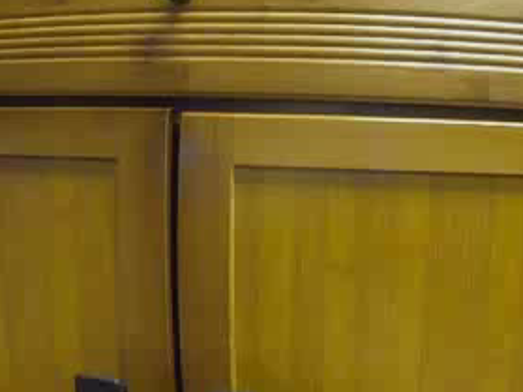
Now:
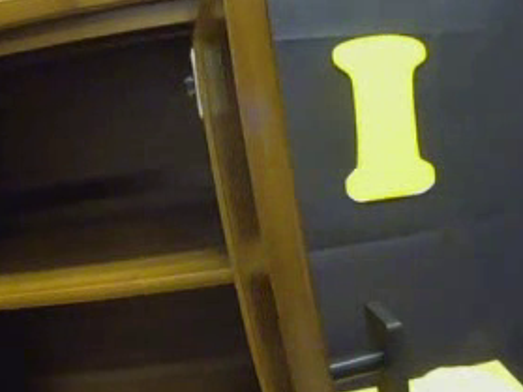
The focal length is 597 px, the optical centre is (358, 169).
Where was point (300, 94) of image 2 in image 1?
hidden
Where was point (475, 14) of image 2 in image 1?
out of view
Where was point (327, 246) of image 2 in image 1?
hidden
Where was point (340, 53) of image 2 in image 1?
out of view
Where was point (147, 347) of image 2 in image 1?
out of view
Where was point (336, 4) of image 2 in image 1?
out of view
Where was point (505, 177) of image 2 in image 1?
out of view
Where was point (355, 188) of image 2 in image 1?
out of view
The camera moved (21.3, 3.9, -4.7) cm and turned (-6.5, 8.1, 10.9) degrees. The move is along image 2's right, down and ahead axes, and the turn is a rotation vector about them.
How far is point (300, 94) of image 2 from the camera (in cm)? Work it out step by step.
In image 1: hidden, so can't triangulate
Estimated depth ≈ 100.1 cm
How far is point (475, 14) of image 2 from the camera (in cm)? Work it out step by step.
In image 1: out of view, so can't triangulate
Estimated depth ≈ 107.1 cm
